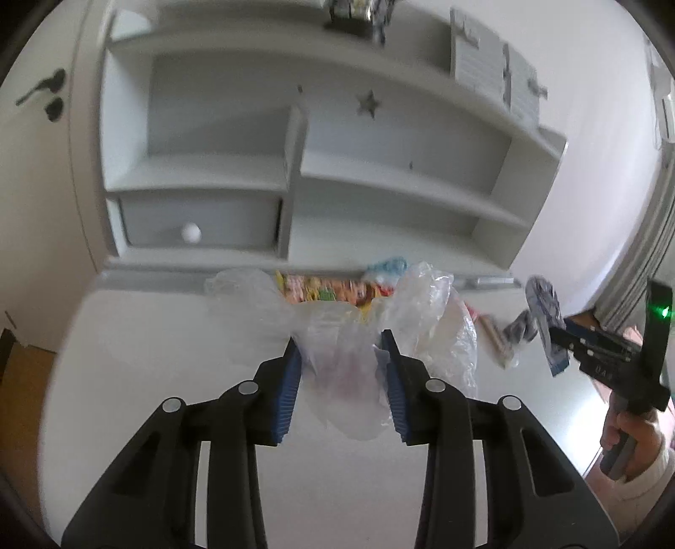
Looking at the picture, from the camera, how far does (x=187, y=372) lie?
0.640ft

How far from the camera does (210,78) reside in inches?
11.00

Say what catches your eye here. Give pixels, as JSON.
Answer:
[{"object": "clear plastic bag", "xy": [363, 338]}]

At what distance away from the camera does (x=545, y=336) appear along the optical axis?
23.1 centimetres

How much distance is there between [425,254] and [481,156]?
0.911 ft

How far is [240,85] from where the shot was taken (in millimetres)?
303

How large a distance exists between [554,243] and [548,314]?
874mm

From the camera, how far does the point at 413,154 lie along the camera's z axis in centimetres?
44.3

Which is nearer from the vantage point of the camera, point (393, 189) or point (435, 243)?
point (393, 189)

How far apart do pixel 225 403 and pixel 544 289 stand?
34.9 centimetres

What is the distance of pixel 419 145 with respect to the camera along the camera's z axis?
17.04 inches

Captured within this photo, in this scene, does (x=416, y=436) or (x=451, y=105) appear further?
(x=451, y=105)

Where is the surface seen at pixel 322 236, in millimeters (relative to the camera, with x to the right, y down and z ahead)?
(-25, -66, 426)

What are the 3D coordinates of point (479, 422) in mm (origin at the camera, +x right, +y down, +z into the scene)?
(44, 45, 62)

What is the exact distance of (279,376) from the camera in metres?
0.08

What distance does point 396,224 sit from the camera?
0.54m

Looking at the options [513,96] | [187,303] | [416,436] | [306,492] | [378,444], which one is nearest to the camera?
[416,436]

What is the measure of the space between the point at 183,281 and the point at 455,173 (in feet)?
1.77
